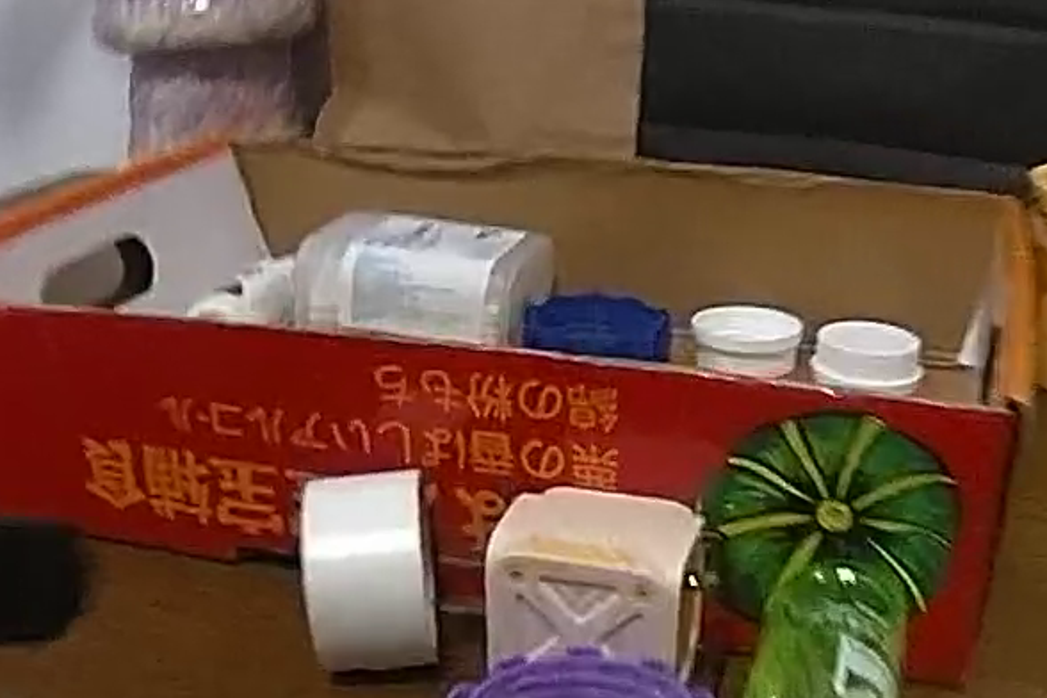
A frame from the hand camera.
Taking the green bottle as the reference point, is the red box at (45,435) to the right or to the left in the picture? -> left
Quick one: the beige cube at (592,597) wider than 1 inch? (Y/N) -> Y
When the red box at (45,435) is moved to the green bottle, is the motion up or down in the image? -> down
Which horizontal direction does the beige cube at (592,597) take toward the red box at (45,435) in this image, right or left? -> left
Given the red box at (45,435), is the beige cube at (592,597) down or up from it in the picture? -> down
